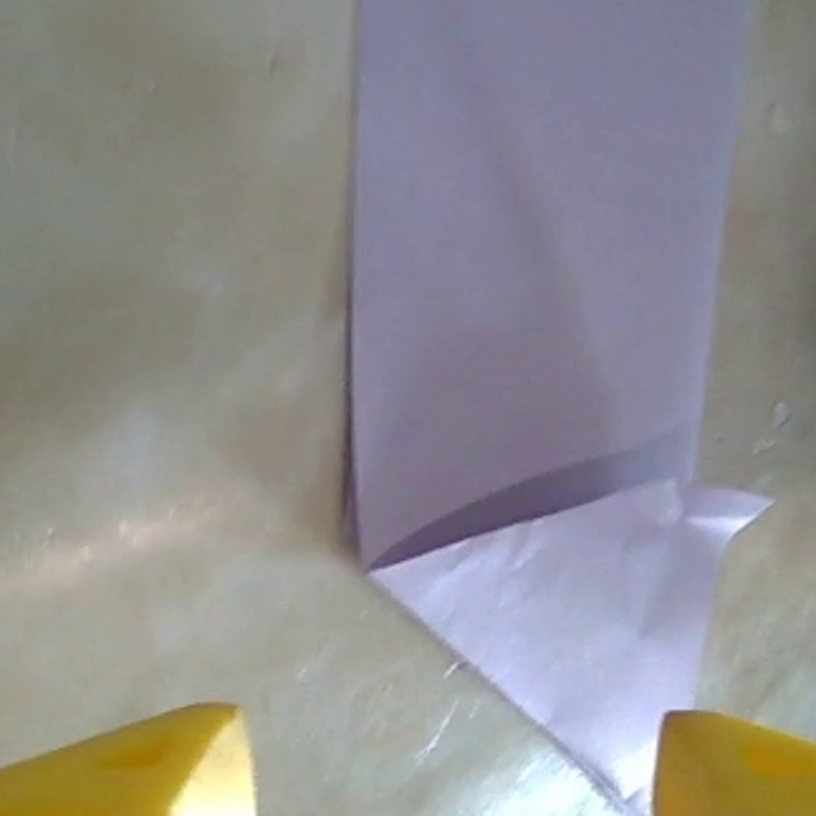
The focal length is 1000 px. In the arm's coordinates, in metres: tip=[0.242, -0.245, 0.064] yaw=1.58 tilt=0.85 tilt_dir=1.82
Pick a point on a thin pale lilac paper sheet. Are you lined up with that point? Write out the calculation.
Thin pale lilac paper sheet: pixel (549, 72)
Spot straight below the gripper: (162, 591)
Error right in the image ≈ 0.073 m
Error up in the image ≈ 0.064 m
Image right, in the arm's axes = (cos(yaw), sin(yaw)) = (cos(1.58), sin(1.58)) = (-0.009, 1.000)
Image up, in the arm's axes = (-sin(yaw), cos(yaw)) = (-1.000, -0.009)
Move = error right × image right + error up × image up = 0.073 × (-0.009, 1.000) + 0.064 × (-1.000, -0.009) = (-0.065, 0.072) m
Target = tip + move = (0.242, -0.245) + (-0.065, 0.072) = (0.177, -0.173) m
Distance to move = √((-0.065)² + 0.072²) = 0.097 m
Lined up (within 0.02 m)? 0.097 ≥ 0.02, so no
